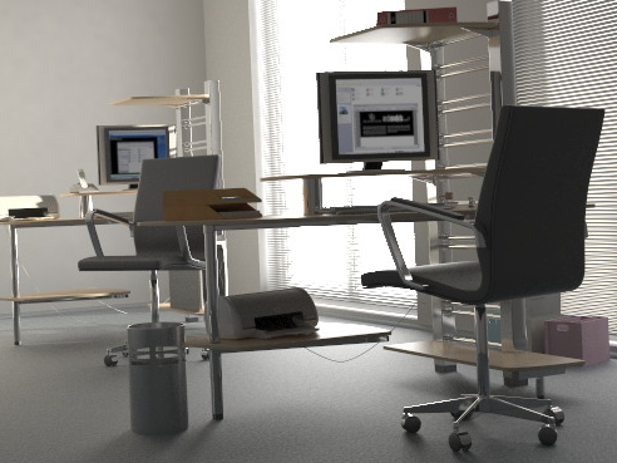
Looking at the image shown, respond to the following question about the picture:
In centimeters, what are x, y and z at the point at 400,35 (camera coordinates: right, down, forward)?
(38, -82, 466)

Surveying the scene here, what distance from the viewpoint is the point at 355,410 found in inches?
164

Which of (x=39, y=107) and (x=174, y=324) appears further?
(x=39, y=107)

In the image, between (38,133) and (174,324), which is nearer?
(174,324)

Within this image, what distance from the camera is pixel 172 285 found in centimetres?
703

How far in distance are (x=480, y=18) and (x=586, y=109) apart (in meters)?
2.54

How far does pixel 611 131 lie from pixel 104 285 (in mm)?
4520

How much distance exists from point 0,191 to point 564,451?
5.71 metres

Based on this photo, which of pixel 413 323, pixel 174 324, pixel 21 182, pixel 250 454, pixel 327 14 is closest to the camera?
pixel 250 454

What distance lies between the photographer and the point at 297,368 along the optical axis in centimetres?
526

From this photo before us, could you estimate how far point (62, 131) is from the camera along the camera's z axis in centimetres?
840

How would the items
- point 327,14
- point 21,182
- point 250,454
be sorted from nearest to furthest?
point 250,454 → point 327,14 → point 21,182

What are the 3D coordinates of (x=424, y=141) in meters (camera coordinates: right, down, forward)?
(0.48, -0.38, 4.65)

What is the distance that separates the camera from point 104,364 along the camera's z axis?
18.3ft

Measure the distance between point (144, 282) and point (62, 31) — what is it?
6.76 feet

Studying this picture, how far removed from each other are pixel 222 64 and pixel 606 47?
4.02m

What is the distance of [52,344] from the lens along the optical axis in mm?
6481

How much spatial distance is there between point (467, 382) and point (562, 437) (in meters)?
1.10

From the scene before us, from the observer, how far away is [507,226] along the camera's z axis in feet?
11.2

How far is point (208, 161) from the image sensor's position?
5817 millimetres

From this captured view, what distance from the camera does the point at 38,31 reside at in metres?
8.30

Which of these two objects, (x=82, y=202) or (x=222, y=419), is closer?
(x=222, y=419)

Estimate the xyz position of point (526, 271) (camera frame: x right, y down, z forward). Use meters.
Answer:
(0.67, 0.12, 3.49)
